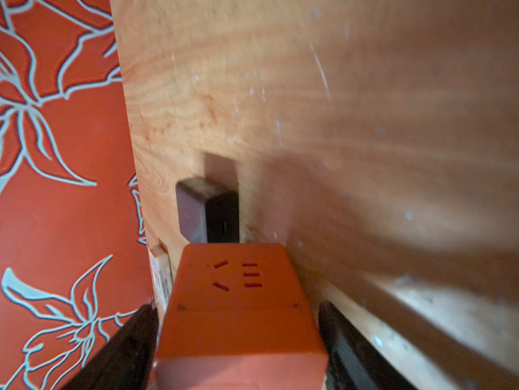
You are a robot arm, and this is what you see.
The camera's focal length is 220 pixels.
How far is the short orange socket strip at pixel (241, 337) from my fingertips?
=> 2.4 cm
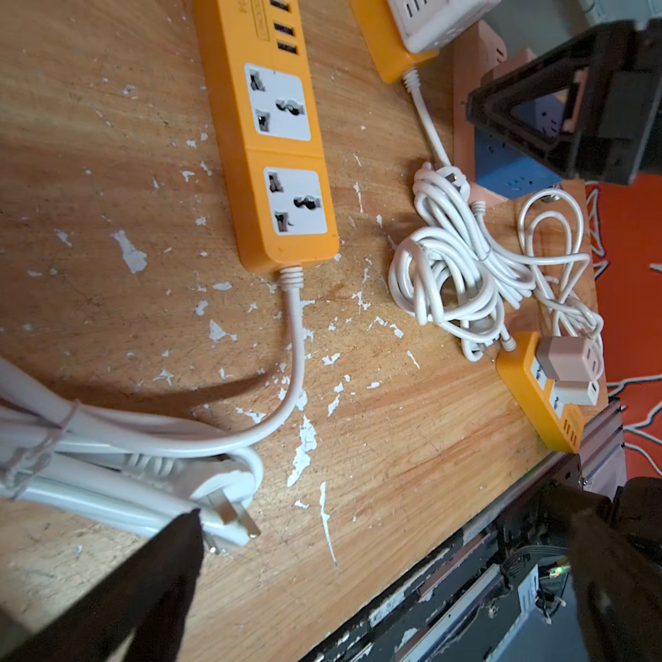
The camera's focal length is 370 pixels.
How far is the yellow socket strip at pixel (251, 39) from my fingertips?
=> 21.7 cm
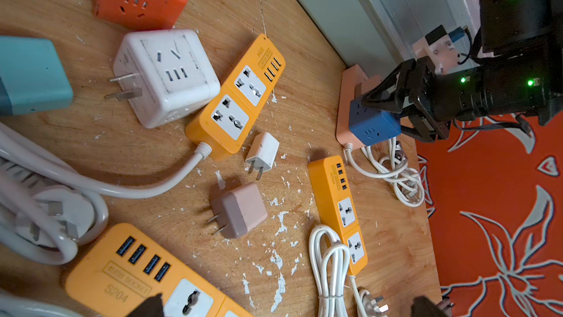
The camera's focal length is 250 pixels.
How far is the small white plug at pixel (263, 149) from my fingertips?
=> 20.0 cm
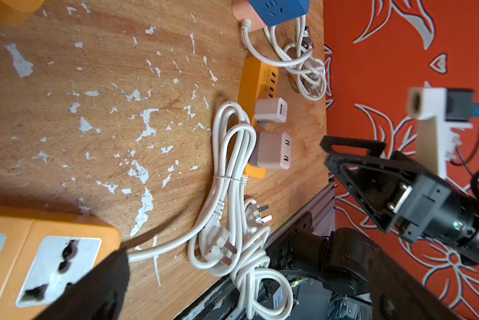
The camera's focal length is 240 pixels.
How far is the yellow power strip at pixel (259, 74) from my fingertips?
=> 26.3 cm
